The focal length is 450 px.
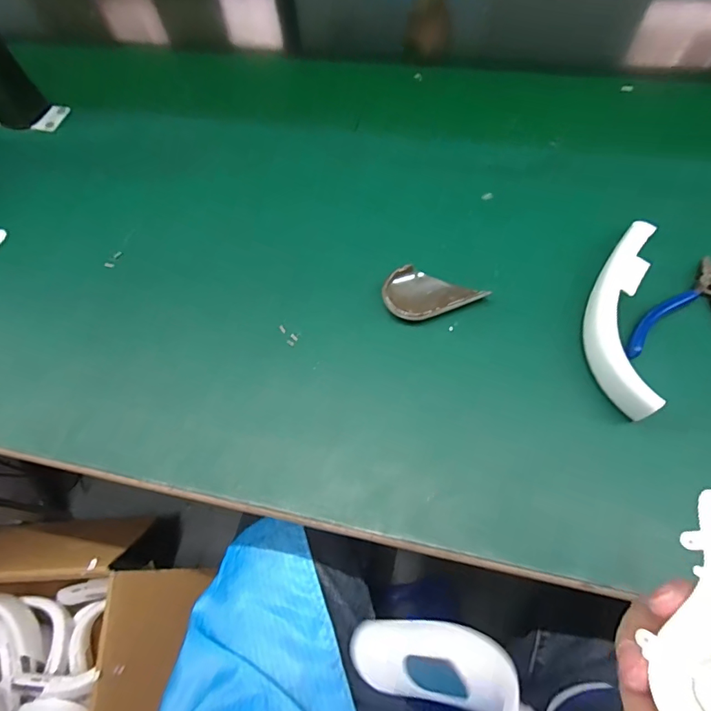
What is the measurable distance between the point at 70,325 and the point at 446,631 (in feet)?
1.275

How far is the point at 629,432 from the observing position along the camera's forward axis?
0.324m

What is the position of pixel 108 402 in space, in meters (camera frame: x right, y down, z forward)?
(-0.196, 0.037, 0.355)

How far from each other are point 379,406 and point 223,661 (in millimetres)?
266

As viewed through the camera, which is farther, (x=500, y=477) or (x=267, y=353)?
(x=267, y=353)

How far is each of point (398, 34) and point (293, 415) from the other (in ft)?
7.023

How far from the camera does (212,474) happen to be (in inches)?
13.05

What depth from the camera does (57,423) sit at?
13.58 inches

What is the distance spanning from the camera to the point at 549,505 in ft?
1.029

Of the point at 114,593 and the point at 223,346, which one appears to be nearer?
the point at 223,346

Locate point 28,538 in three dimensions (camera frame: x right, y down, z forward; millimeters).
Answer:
(-678, 379, 931)

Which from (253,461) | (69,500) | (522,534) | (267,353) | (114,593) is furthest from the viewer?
(69,500)

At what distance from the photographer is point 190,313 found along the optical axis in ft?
1.275

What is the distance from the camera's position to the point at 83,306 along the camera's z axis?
0.401 metres

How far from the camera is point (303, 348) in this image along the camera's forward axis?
1.212ft

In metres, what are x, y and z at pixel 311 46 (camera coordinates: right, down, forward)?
(-0.185, -1.308, 1.862)

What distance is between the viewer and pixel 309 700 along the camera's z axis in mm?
376

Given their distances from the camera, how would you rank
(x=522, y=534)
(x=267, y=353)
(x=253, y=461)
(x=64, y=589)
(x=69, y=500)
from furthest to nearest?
(x=69, y=500)
(x=64, y=589)
(x=267, y=353)
(x=253, y=461)
(x=522, y=534)

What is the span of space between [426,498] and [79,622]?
0.954 metres

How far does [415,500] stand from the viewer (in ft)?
1.024

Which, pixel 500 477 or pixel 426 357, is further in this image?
pixel 426 357

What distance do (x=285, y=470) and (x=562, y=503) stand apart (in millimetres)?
195

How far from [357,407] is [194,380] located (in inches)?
5.31
